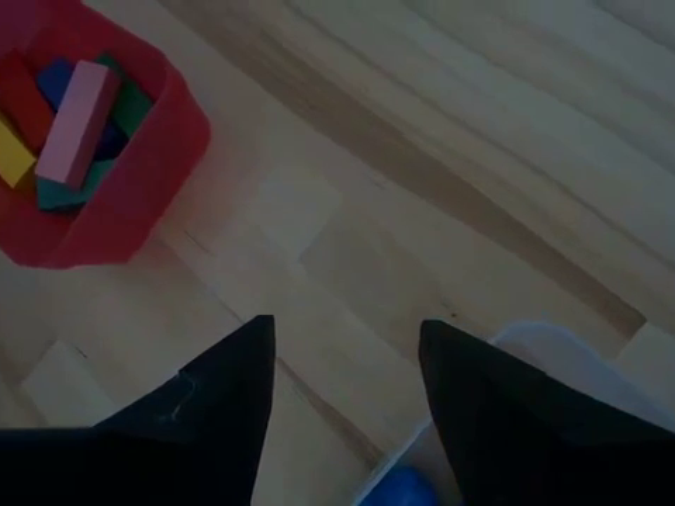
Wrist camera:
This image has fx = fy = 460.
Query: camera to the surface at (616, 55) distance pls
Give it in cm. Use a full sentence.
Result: The camera sees the surface at (616, 55) at a depth of 24.6 centimetres.
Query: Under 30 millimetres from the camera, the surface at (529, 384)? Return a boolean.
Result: false
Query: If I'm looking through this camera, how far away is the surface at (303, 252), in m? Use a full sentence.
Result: The depth of the surface at (303, 252) is 0.260 metres.
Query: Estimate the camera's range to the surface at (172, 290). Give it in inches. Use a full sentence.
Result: Relative to the camera, the surface at (172, 290) sits at a depth of 10.6 inches.
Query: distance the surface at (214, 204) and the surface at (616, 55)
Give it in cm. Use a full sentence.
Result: A straight line from the surface at (214, 204) to the surface at (616, 55) would be 23.3 centimetres long.
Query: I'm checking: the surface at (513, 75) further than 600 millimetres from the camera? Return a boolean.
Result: false
